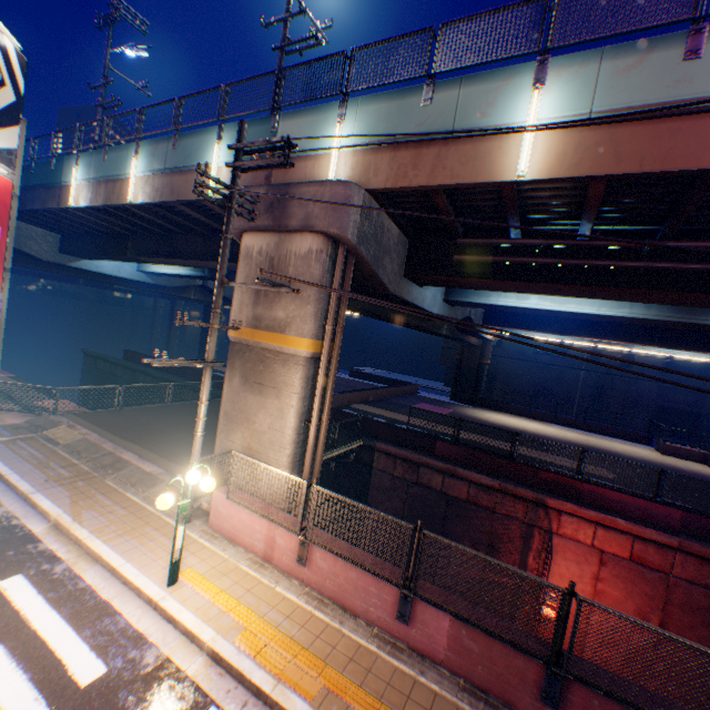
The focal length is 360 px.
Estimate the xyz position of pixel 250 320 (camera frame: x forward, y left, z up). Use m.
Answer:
(10.48, 3.09, 1.03)

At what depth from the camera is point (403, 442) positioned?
58.7ft

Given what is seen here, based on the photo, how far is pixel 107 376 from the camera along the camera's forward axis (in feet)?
101

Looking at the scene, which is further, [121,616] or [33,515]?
[33,515]

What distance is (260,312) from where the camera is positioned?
33.8ft

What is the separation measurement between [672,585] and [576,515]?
11.4ft

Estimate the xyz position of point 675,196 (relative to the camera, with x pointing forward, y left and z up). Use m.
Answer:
(7.77, -7.01, 3.46)

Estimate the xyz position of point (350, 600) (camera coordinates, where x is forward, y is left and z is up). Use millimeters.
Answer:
(7004, 98, -4848)

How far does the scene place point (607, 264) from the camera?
953 centimetres

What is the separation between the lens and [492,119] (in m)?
8.07

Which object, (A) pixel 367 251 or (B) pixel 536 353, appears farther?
(B) pixel 536 353

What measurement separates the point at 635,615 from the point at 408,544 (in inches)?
525

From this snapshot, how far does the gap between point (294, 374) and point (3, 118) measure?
14.8 meters

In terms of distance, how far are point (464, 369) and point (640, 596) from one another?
25296 millimetres

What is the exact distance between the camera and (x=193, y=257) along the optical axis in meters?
18.2

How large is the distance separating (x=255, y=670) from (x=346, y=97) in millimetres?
13035

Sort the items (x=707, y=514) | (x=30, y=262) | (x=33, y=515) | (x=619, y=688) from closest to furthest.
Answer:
(x=619, y=688)
(x=33, y=515)
(x=707, y=514)
(x=30, y=262)

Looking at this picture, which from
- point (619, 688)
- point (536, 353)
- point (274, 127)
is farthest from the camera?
point (536, 353)

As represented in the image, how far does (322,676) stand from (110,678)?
10.3ft

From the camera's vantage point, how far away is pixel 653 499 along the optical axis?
1330 cm

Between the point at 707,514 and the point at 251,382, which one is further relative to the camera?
the point at 707,514

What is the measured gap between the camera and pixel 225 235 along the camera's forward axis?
855cm

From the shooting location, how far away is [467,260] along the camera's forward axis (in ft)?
37.1
